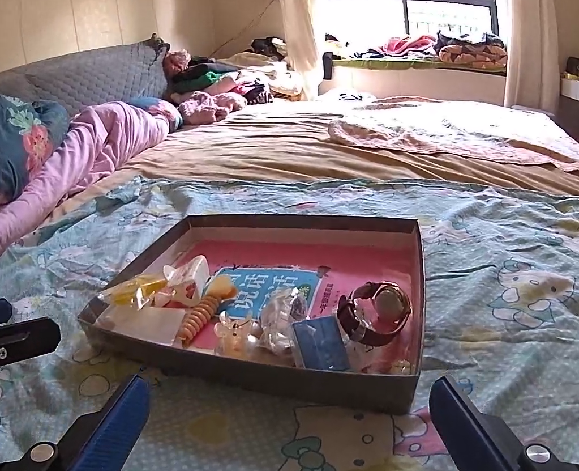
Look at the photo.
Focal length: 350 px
camera range to the point at (270,24) = 2553 millimeters
camera range to the point at (129,130) = 1103 millimeters
camera range to the point at (133,198) = 716 millimeters
camera range to the point at (158,416) = 222 millimeters
camera range to the point at (364,250) = 395 millimeters
camera range to the point at (342,192) = 567 millimeters
depth reading for the point at (523,68) = 1957 millimeters
estimated 3D distance, the point at (342,192) to the point at (270,24) = 2644 millimeters
